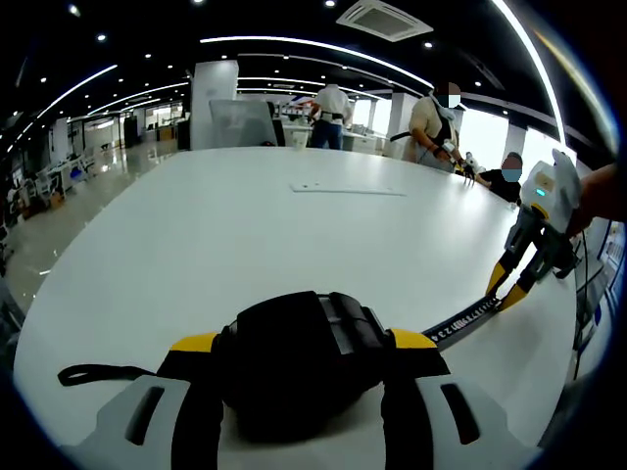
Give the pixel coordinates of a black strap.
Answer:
[89,374]

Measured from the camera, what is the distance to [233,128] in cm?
99.9

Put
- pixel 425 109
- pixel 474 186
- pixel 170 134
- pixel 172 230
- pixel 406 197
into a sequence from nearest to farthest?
pixel 172 230, pixel 406 197, pixel 474 186, pixel 425 109, pixel 170 134

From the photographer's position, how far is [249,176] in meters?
0.497

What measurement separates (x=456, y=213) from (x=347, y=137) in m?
3.323

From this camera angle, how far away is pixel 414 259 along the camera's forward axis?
0.266 metres

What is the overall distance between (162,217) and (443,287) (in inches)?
17.29

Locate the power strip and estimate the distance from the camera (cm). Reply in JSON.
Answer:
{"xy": [348, 189], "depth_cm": 47.9}

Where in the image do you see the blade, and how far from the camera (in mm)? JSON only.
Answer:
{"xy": [465, 319], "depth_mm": 162}

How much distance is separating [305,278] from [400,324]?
11.0 cm

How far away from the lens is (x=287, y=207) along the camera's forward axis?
363mm

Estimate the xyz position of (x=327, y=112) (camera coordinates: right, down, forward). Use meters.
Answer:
(0.253, -1.666, 2.378)

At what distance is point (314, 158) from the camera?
2.543 ft

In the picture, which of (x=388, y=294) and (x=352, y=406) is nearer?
(x=352, y=406)

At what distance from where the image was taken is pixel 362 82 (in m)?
4.864

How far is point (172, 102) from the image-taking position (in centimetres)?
383.3

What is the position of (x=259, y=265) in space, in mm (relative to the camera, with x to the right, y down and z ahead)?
(-55, 31, 227)

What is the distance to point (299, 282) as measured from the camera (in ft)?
0.698

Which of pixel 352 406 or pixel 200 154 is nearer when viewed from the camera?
pixel 352 406

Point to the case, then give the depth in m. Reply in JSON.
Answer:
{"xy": [295, 353], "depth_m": 0.064}
